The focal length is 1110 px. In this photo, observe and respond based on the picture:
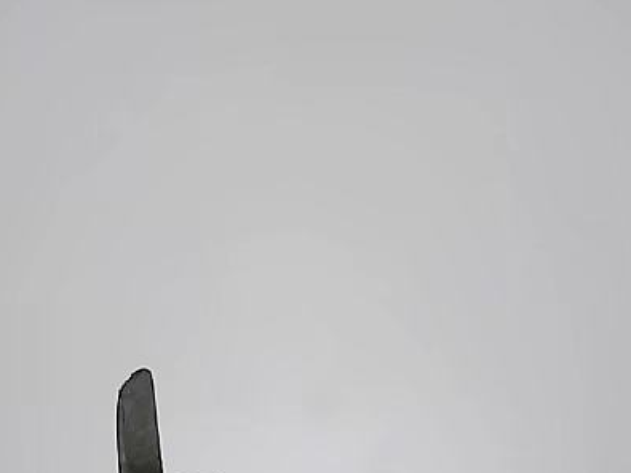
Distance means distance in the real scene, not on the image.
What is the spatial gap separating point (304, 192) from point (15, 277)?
0.09 m

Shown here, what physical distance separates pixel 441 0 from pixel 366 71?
1.58 inches

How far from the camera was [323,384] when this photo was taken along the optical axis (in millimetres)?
298

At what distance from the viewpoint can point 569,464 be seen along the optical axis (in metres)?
0.28

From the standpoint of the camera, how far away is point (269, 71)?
1.144 feet

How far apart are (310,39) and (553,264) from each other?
4.27 inches

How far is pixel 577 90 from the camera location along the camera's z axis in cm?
34.4

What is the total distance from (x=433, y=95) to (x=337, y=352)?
9.2 cm

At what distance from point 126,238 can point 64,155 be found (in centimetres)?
3.8

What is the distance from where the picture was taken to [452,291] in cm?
31.0

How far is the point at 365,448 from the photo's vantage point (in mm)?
289

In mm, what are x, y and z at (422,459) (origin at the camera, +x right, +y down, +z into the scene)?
(28, 59, 287)

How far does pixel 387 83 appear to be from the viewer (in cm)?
34.5

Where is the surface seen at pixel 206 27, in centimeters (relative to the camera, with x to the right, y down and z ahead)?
(-3.6, -6.9, 35.8)

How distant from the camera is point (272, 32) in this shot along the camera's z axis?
356mm

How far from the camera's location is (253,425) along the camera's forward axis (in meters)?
0.29

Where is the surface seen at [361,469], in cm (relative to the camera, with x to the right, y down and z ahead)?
(1.2, 6.1, 28.6)

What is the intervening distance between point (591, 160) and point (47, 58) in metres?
0.18
